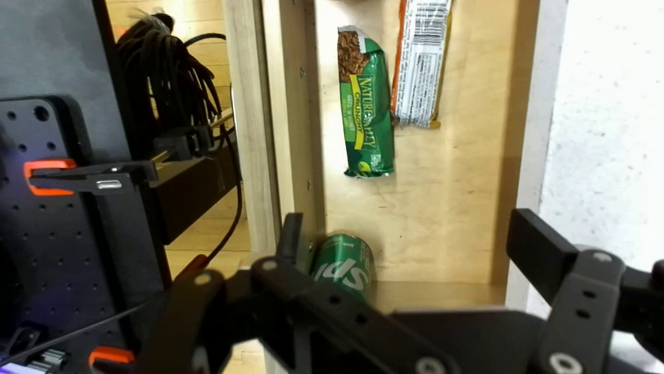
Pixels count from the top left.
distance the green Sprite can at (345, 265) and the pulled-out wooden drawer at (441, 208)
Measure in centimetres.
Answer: My estimate is 12 centimetres.
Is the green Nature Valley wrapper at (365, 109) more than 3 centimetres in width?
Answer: Yes
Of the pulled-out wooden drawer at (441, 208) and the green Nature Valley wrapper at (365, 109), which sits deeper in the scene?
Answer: The pulled-out wooden drawer is further away.
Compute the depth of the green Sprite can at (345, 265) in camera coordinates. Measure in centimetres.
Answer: Its depth is about 34 centimetres.
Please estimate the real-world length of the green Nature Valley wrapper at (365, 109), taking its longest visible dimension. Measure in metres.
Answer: I make the green Nature Valley wrapper at (365, 109) about 0.12 metres.
